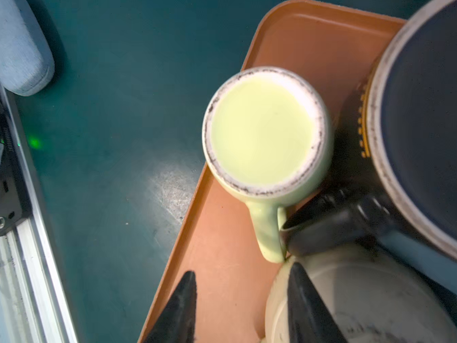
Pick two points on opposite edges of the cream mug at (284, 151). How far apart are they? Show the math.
True size: about 5.4 cm
Edges: (225, 189), (331, 123)
Apparent size = sqrt((331 - 225)^2 + (189 - 123)^2) = 125 px
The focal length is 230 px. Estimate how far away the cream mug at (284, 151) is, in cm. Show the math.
Distance from the camera = focal length * true size / apparent size = 230 * 5.4 / 125 = 9.9 cm
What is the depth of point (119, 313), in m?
0.23
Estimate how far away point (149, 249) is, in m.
0.23
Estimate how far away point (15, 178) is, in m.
0.28
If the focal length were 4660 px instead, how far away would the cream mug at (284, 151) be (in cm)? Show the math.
Distance from the camera = focal length * true size / apparent size = 4660 * 5.4 / 125 = 201.3 cm
